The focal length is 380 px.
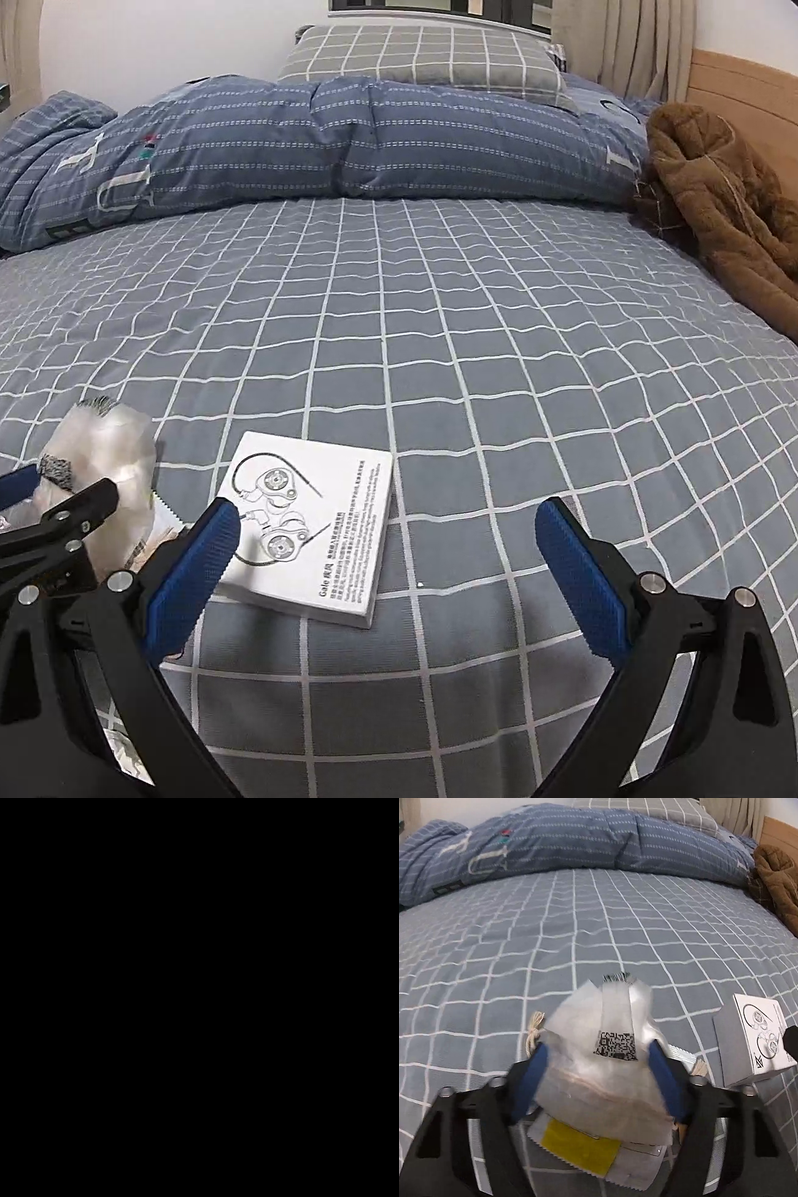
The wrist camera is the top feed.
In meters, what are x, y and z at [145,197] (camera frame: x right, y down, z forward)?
(-0.458, -0.370, 0.501)

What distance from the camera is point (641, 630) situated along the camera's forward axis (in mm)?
53

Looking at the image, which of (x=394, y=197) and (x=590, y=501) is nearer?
(x=590, y=501)

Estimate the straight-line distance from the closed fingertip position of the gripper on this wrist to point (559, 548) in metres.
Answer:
0.059

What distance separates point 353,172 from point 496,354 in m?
0.451

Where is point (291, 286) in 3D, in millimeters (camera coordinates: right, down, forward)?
(-104, -109, 346)

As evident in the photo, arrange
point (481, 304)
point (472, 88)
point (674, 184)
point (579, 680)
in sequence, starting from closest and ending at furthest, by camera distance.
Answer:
point (579, 680)
point (481, 304)
point (674, 184)
point (472, 88)

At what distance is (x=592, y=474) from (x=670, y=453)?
7.2cm

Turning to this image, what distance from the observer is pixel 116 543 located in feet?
0.442

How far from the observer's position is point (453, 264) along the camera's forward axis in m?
0.395

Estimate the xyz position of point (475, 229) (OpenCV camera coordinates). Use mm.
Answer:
(108, -234, 482)

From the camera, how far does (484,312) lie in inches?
12.45

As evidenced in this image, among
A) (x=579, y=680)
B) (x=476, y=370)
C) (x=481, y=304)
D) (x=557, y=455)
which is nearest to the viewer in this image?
(x=579, y=680)

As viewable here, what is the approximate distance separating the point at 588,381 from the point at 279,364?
22.4 cm

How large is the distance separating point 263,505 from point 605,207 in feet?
2.821

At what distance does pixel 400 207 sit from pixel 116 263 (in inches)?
17.87

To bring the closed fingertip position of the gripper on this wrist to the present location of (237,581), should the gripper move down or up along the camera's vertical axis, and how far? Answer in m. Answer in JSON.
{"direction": "down", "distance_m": 0.030}

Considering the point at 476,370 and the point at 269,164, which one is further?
the point at 269,164

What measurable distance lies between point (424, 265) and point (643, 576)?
14.61 inches

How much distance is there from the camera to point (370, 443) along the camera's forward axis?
0.210 metres

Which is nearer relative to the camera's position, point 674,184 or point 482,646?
point 482,646

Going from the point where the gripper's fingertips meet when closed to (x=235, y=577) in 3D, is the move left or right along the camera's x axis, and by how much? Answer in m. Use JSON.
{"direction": "left", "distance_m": 0.058}

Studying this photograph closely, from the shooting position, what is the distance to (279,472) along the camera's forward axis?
149 millimetres

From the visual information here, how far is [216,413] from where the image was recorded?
220mm

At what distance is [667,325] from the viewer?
0.316 meters

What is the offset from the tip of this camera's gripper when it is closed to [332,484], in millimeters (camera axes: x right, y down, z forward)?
(-25, -3, 18)

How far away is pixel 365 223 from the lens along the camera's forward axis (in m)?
0.492
